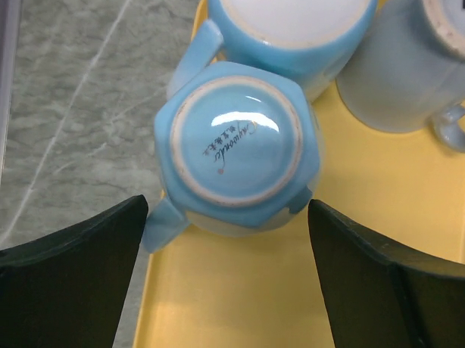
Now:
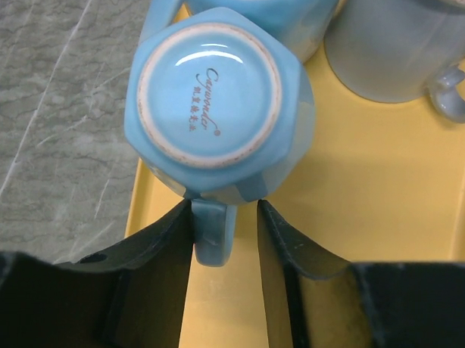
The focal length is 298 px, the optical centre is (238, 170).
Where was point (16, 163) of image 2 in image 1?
[32, 190]
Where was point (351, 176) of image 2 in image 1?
[363, 201]
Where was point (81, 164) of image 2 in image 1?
[100, 191]
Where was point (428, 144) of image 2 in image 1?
[432, 170]
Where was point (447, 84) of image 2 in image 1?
[451, 118]
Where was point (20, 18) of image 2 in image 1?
[39, 47]
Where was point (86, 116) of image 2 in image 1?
[106, 144]
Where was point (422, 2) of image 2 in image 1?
[439, 54]
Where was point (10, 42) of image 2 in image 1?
[28, 71]
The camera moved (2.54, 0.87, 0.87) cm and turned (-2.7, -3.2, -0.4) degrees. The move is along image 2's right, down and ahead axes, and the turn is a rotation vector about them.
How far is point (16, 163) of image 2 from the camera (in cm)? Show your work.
In image 1: (32, 190)
Lens distortion: small
Corrected for the turn = (32, 190) rotated by (2.7, 3.2, 0.4) degrees = (56, 174)
Disparity in x = 56 - 16 = 40 px
Pixels from centre = 56 - 238 = -182 px
Depth = (focal length * move right - pixels from centre * move ahead) / disparity = (298 * 2.54 - (-182) * 0.87) / 40 = (756.92 - (-158.34)) / 40 = 915.26 / 40 = 22.9 cm
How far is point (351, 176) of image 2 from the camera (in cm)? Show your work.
In image 1: (363, 201)
Lens distortion: small
Corrected for the turn = (363, 201) rotated by (2.7, 3.2, 0.4) degrees = (382, 188)
Disparity in x = 382 - 351 = 31 px
Pixels from centre = 382 - 238 = 144 px
Depth = (focal length * move right - pixels from centre * move ahead) / disparity = (298 * 2.54 - 144 * 0.87) / 31 = (756.92 - 125.28) / 31 = 631.64 / 31 = 20.4 cm
